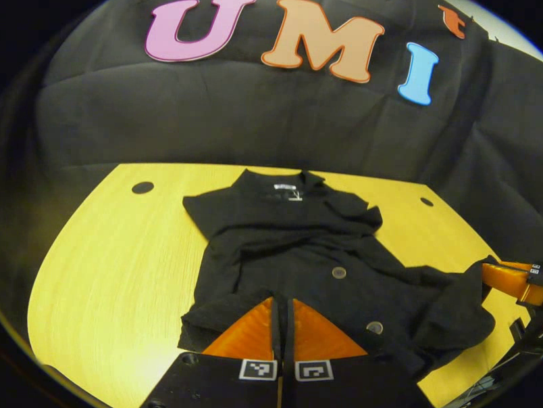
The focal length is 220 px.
Of the two, the point at (304, 247) and the point at (147, 153), which one is farther back? Format: JSON -> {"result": "point at (147, 153)"}
From where this photo was taken, how far away is the point at (274, 253)? Report lengths in cm. Format: JSON -> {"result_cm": 28}
The point at (117, 256) vs the point at (420, 258): is the first one nearer the camera? Format: JSON -> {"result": true}
Tell me the distance from the viewpoint to the point at (111, 153). Report lengths in cm. Format: JSON -> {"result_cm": 53}
Estimate the camera's range to the point at (139, 252). Report lengths in cm. Format: JSON -> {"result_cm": 26}
